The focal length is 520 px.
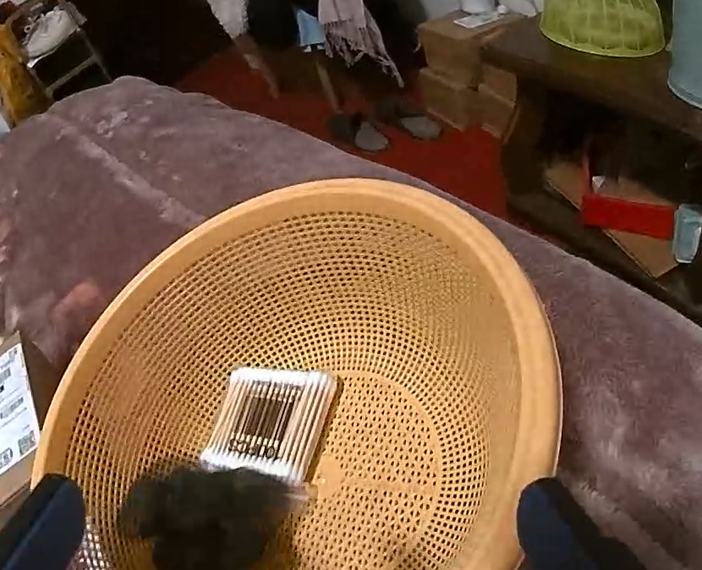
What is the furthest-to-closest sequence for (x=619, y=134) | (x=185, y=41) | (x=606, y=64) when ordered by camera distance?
(x=185, y=41)
(x=619, y=134)
(x=606, y=64)

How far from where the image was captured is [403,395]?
1.003 feet

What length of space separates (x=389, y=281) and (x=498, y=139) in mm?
1218

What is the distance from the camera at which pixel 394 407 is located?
305 mm

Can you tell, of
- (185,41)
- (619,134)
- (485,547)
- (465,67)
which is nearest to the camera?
(485,547)

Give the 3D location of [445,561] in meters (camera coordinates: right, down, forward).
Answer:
(0.049, 0.133, 0.226)

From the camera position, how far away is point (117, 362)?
30.5 centimetres

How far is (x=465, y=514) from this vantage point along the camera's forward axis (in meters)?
0.240

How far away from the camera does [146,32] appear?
6.743 ft

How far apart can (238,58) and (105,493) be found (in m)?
2.327

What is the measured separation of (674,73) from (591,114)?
411 mm

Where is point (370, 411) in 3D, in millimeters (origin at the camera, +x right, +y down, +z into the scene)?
(12, 76, 309)

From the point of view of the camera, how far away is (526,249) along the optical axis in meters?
0.395

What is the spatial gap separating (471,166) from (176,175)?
3.080 feet

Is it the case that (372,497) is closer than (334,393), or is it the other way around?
(372,497)

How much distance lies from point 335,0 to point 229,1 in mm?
326

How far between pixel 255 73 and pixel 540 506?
2223 mm

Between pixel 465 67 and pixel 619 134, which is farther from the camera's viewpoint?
pixel 465 67

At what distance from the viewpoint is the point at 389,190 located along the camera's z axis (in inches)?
10.34

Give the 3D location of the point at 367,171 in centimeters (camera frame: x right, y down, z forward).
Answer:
(1.9, -12.0, 54.0)

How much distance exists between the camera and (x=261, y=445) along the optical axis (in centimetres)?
29.6

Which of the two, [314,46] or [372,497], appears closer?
[372,497]

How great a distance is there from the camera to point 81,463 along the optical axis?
267mm
